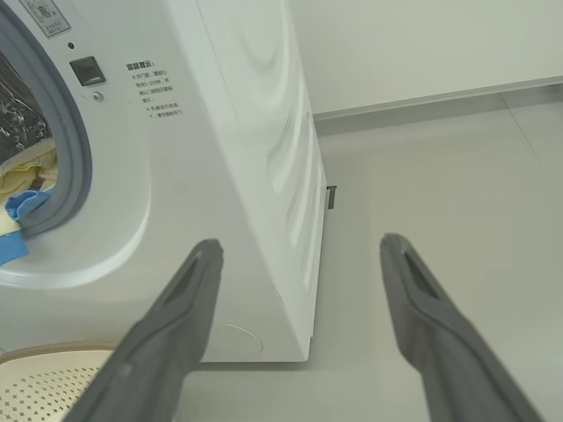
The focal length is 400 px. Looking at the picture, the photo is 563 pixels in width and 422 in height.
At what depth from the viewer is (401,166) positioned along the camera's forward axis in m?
0.881

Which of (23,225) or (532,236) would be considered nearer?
(23,225)

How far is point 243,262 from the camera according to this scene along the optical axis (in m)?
0.433

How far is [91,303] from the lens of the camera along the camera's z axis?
530mm

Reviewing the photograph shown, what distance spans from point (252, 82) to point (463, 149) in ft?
2.042

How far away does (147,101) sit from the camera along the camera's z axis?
318mm

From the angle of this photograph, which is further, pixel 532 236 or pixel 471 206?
pixel 471 206

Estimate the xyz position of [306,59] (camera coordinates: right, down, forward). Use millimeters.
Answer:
(58, -345, 895)

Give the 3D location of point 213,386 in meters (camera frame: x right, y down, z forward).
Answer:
(-0.100, 0.261, 0.603)

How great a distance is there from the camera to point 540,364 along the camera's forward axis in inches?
19.80

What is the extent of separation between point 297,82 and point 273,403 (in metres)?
0.481

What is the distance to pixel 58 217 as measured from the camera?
1.505 ft

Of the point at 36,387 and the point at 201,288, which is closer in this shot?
the point at 201,288

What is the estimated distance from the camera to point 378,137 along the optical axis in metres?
0.985

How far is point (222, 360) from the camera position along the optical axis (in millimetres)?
592

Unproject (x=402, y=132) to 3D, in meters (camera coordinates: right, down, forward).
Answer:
(0.301, -0.193, 0.975)

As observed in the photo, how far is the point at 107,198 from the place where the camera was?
0.427m

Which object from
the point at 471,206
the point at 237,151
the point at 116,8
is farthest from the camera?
the point at 471,206

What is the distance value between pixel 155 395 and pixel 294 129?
0.555 m

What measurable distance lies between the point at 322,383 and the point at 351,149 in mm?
582

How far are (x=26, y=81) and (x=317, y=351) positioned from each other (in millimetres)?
494

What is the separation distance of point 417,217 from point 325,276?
0.216 m

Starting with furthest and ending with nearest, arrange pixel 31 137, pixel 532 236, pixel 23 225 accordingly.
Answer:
1. pixel 532 236
2. pixel 31 137
3. pixel 23 225
